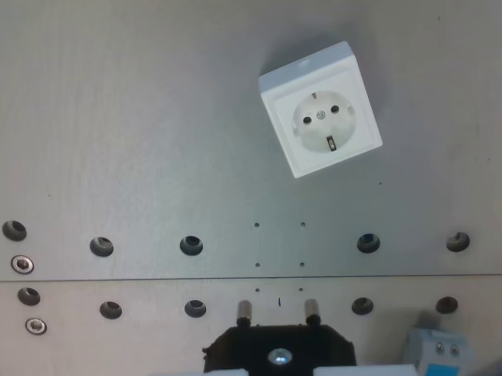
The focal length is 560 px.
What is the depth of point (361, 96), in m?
0.349
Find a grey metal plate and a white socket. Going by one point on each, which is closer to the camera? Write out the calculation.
Grey metal plate: at (118, 125), depth ≈ 40.5 cm
White socket: at (316, 100), depth ≈ 36.1 cm
Comparison: 36.1 < 40.5
Closer to the camera: white socket
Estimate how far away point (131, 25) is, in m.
0.375
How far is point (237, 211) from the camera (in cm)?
43.7
